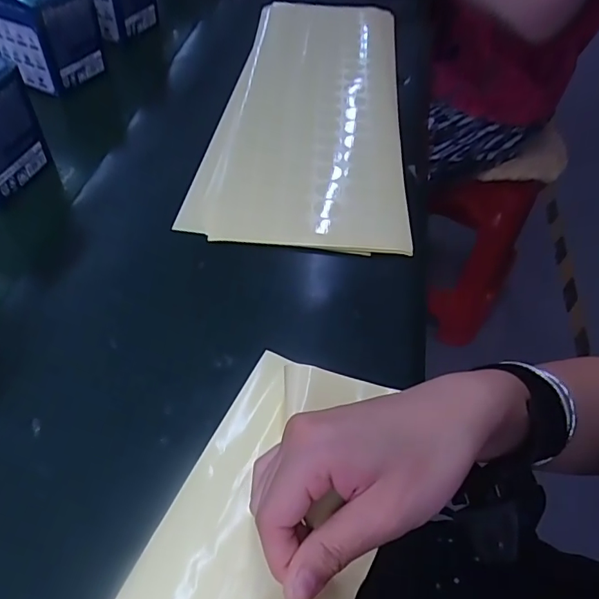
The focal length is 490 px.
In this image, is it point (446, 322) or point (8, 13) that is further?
point (446, 322)

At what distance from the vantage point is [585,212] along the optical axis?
1280mm

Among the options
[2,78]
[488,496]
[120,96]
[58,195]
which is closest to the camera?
[488,496]

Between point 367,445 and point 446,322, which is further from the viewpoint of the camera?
point 446,322

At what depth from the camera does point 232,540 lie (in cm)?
25.4

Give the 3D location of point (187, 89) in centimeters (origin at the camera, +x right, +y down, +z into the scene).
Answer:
(-15.6, -28.9, 70.6)

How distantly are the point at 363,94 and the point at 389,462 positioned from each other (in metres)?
0.487

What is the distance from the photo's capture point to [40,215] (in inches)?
18.58

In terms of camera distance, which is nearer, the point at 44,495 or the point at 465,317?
the point at 44,495

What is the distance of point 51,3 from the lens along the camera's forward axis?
1.659 feet

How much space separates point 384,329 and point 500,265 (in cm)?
33.3

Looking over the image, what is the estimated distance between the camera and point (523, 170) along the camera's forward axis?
1006 mm

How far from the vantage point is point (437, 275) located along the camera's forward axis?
129.6cm

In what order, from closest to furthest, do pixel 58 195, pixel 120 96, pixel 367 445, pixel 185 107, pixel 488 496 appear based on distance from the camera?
pixel 367 445
pixel 488 496
pixel 58 195
pixel 120 96
pixel 185 107

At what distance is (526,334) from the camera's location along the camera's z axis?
58.60 inches

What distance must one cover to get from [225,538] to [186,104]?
2.036 feet

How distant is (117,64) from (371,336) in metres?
0.947

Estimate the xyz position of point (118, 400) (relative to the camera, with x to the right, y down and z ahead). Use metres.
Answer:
(-0.116, 0.065, 0.305)

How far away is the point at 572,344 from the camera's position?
1.483m

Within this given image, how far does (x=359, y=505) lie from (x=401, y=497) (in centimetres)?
1.7

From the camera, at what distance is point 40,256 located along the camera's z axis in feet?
1.583

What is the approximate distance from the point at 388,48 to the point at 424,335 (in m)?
0.846

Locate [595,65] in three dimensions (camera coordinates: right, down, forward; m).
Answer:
(0.550, -0.431, 0.993)
